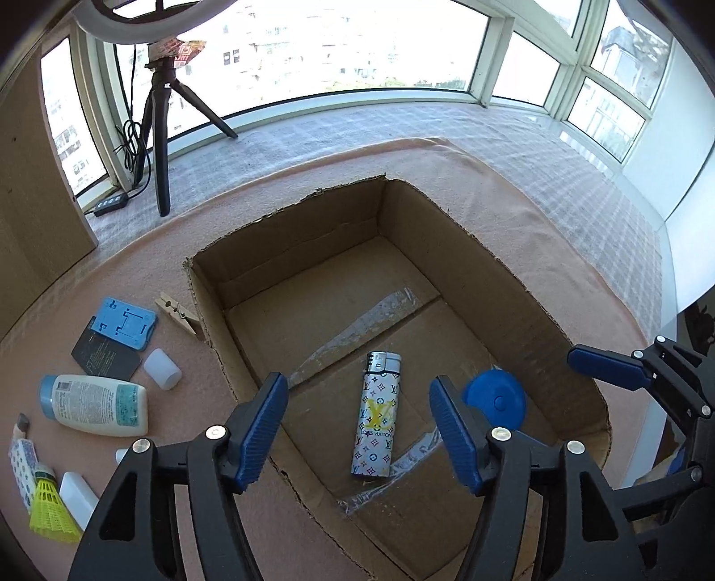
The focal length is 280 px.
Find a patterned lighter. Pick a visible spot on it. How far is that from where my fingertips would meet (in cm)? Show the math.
Where the fingertips would meet: pixel (359, 376), depth ≈ 13.1 cm
Patterned lighter: pixel (371, 456), depth ≈ 14.2 cm
Ahead = object depth − fingertip depth = 14.2 − 13.1 = 1.1 cm
Right of the fingertips ≈ 0.7 cm
Down from the fingertips ≈ 5.3 cm
Distance = √(ahead² + right² + down²) = √(1.1² + 0.7² + 5.3²) = 5.5 cm
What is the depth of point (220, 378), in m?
0.17
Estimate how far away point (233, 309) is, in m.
0.19
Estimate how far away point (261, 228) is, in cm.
16.6
